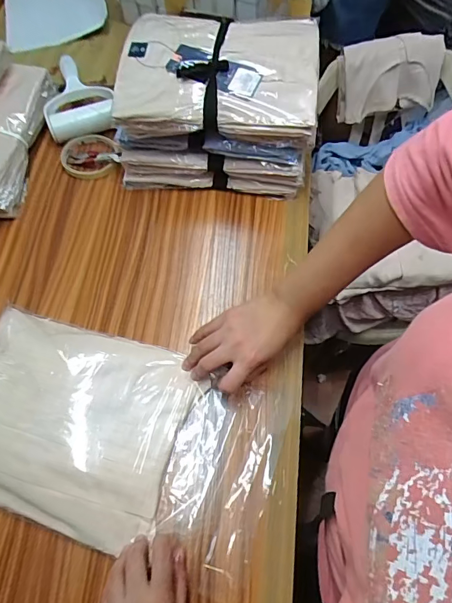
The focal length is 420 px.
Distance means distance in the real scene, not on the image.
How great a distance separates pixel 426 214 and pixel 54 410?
41.3 centimetres

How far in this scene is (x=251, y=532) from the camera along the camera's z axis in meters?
0.431

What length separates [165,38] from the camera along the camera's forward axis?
0.553 meters

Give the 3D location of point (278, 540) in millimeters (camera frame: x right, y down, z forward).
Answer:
(55, 247, 434)

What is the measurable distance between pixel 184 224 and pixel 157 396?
0.255 meters

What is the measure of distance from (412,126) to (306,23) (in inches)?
22.18

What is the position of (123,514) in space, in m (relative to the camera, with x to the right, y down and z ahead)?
(-0.105, 0.217, 0.427)

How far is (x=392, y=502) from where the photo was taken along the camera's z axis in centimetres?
21.7

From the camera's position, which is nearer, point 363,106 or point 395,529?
point 395,529

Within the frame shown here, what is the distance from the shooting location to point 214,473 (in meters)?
0.456

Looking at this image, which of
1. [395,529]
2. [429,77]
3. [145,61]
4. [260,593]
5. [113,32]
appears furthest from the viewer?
[429,77]

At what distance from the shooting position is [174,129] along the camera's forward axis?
0.535 m

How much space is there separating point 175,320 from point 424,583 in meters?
0.397

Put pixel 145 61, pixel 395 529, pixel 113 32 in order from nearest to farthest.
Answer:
pixel 395 529 < pixel 145 61 < pixel 113 32

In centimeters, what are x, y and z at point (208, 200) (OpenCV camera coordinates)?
(-2.6, -15.2, 63.0)

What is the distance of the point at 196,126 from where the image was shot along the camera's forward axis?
528 mm

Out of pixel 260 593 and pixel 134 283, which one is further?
pixel 134 283

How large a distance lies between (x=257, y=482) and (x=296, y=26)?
0.580 metres

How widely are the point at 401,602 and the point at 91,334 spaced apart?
40.6cm

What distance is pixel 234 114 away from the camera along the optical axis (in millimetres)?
518

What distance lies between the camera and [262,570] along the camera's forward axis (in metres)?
0.420

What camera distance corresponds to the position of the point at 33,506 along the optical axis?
0.424 meters
